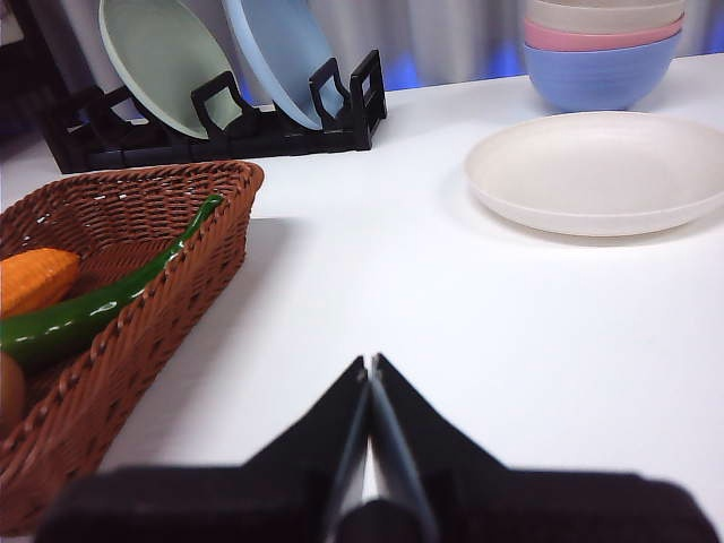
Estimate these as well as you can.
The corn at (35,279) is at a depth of 32.1 centimetres.
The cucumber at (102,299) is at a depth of 30.8 centimetres.
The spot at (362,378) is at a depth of 11.3 centimetres.
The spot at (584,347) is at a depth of 27.1 centimetres.
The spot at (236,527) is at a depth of 5.3 centimetres.
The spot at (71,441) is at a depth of 22.1 centimetres.
